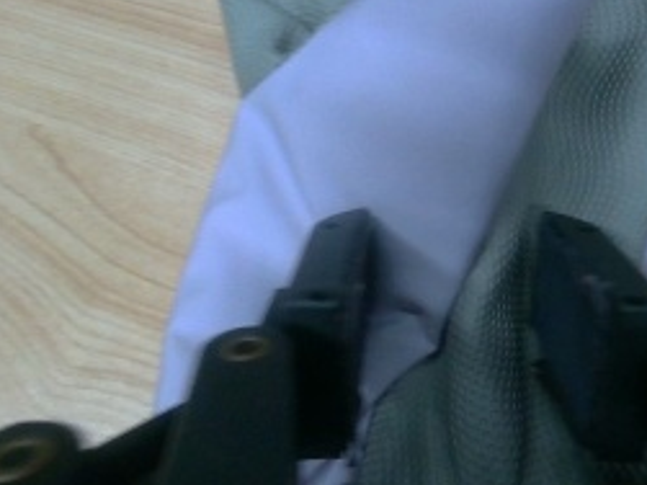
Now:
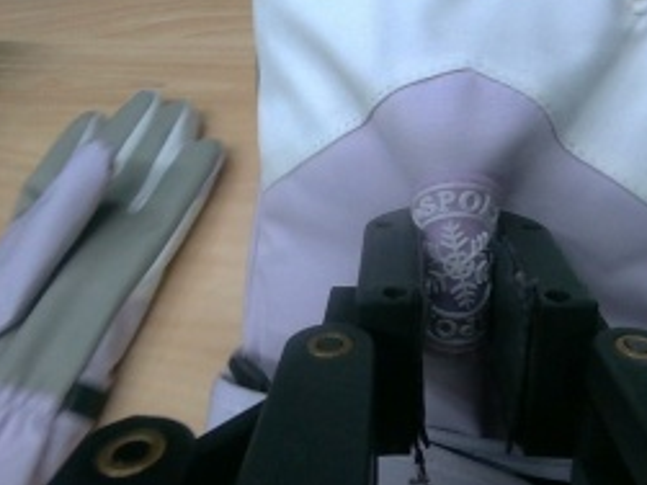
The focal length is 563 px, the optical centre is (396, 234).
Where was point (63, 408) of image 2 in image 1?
out of view
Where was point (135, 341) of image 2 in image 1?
out of view
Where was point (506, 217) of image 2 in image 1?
on the gripper
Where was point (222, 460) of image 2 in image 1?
on the gripper
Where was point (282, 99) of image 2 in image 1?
moved
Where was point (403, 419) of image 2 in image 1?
on the gripper
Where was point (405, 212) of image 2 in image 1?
moved
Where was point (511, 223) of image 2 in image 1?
on the gripper
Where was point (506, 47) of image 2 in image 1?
out of view
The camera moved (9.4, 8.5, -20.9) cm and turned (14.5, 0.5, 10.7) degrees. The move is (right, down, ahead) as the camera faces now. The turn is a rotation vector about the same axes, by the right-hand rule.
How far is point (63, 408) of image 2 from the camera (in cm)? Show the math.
Same point in image 1: out of view, so can't triangulate
Depth by eye ≈ 23.9 cm
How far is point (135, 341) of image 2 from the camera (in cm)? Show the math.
Same point in image 1: out of view, so can't triangulate
Depth by eye ≈ 27.9 cm
